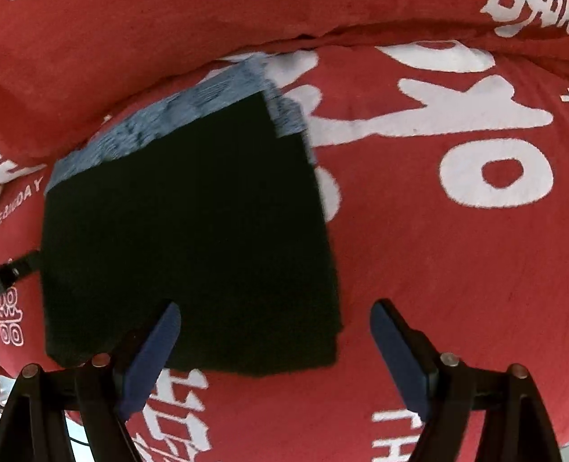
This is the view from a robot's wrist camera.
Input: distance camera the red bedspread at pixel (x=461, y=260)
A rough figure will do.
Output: Looks like 17 centimetres.
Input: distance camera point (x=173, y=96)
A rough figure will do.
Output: Looks like 17 centimetres.
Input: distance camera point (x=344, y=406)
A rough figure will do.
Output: Looks like 18 centimetres.
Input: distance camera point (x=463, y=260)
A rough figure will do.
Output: Looks like 17 centimetres.
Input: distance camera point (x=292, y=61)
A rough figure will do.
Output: Looks like 23 centimetres.
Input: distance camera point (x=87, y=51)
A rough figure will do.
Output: Looks like 17 centimetres.
